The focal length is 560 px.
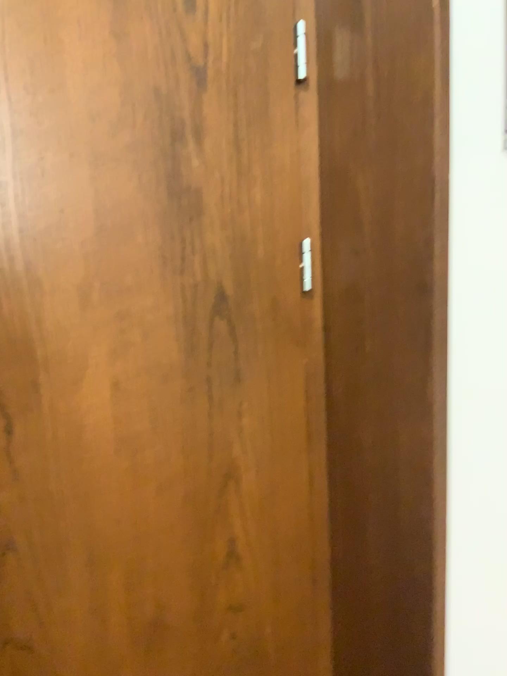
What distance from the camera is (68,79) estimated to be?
79cm

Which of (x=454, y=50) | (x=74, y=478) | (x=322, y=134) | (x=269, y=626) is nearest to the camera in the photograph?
(x=454, y=50)

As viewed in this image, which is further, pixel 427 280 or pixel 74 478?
pixel 74 478

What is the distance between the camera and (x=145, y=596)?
0.93 metres

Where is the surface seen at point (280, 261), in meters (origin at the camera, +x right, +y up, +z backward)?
(0.05, 0.12, -0.96)

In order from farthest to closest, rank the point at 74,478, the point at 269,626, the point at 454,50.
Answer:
the point at 269,626
the point at 74,478
the point at 454,50

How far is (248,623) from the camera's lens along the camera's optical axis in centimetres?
102

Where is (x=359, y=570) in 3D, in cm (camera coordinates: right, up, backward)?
(19, -43, -102)

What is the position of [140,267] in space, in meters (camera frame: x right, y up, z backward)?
(-0.17, 0.10, -0.87)

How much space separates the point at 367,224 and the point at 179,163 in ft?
1.00

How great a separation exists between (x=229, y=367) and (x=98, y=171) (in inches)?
14.5

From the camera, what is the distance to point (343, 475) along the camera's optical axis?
3.23 feet

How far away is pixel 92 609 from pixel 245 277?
0.59 meters

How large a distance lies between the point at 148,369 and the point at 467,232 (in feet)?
1.69

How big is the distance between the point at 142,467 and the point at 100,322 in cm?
24

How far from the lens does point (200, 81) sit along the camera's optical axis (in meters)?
0.87

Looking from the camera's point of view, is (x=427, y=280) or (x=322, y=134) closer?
(x=427, y=280)

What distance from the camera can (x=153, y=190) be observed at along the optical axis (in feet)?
2.82

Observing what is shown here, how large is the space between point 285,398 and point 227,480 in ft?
0.57

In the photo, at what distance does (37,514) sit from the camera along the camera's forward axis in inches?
33.5

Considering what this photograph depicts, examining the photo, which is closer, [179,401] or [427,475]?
[427,475]

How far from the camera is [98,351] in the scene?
856 mm

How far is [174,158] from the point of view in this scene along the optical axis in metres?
0.87
